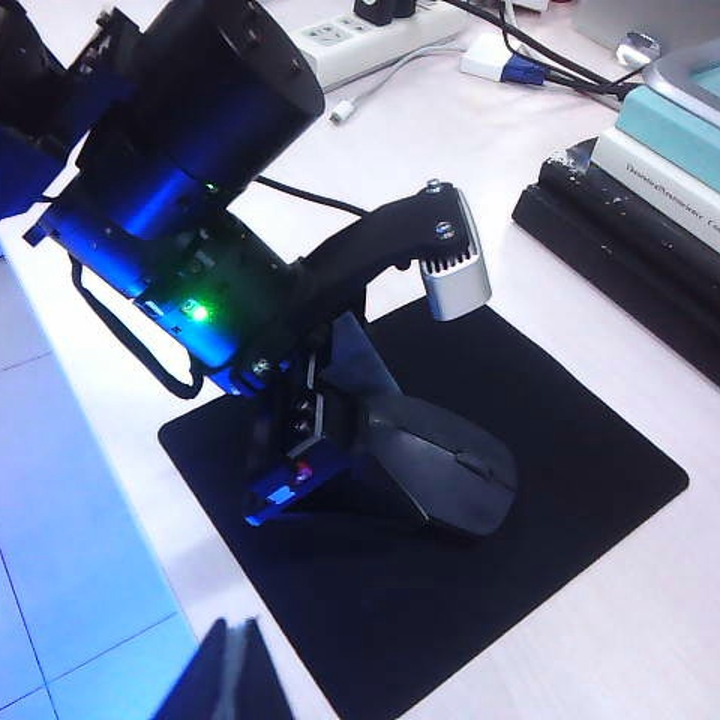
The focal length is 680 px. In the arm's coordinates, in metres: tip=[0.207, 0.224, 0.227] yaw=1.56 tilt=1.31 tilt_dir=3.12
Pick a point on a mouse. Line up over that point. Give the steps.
Mouse: pixel (449, 474)
Where the gripper would land: below the picture
Offset right in the picture ≈ 0.085 m
Offset up in the picture ≈ 0.145 m
Picture right, in the arm's axes = (cos(yaw), sin(yaw)) = (cos(1.56), sin(1.56)) = (0.011, 1.000)
Picture up, in the arm's axes = (-sin(yaw), cos(yaw)) = (-1.000, 0.011)
Move = offset right · picture right + offset up · picture up = 0.085 · (0.011, 1.000) + 0.145 · (-1.000, 0.011) = (-0.144, 0.087) m
New position = tip + move = (0.207, 0.224) + (-0.144, 0.087) = (0.063, 0.311) m
Distance to move = √((-0.144)² + 0.087²) = 0.168 m
Lined up before the move (within 0.02 m)? 0.168 ≥ 0.02, so no
